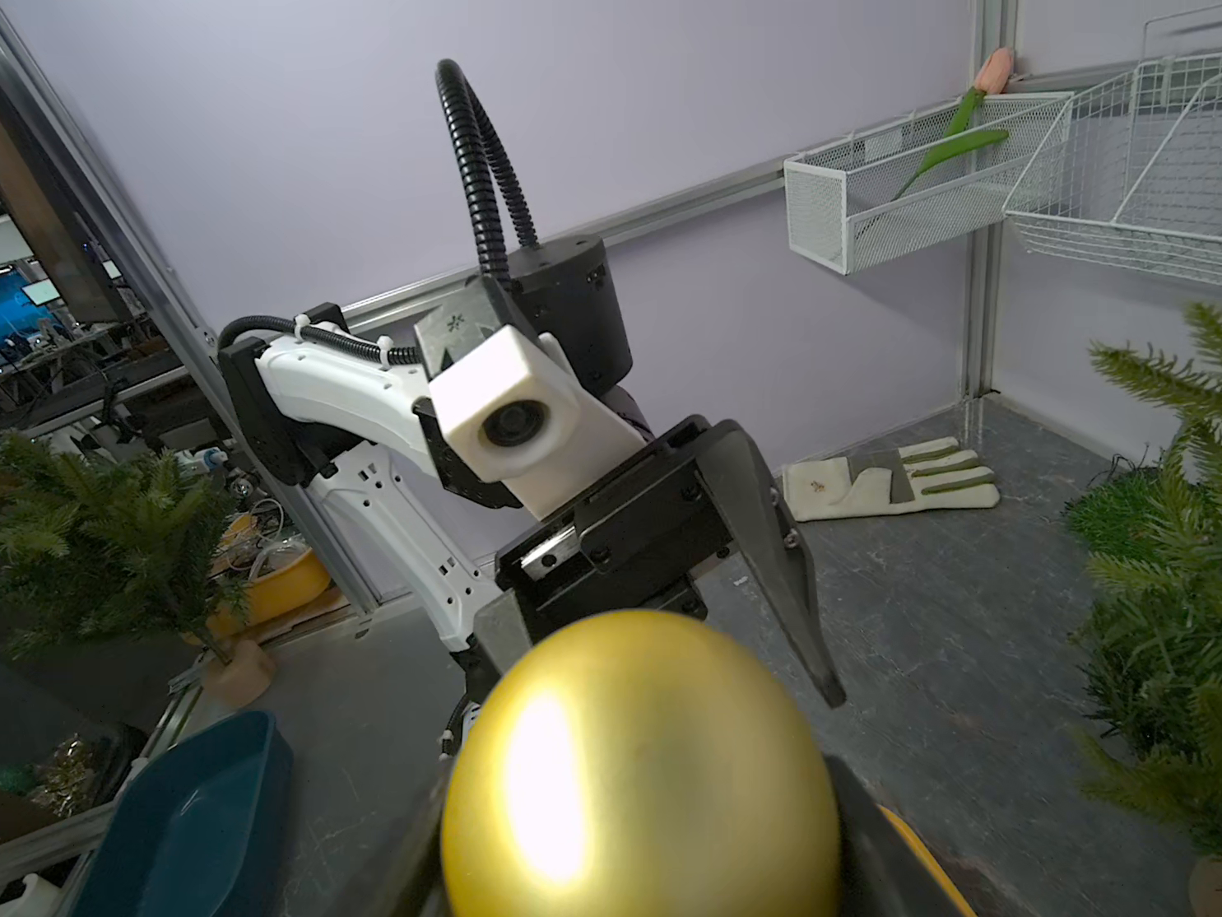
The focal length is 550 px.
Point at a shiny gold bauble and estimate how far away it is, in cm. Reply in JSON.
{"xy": [639, 835], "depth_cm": 6.4}
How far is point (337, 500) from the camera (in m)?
0.46
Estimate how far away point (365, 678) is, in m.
0.73
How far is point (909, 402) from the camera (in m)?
0.87
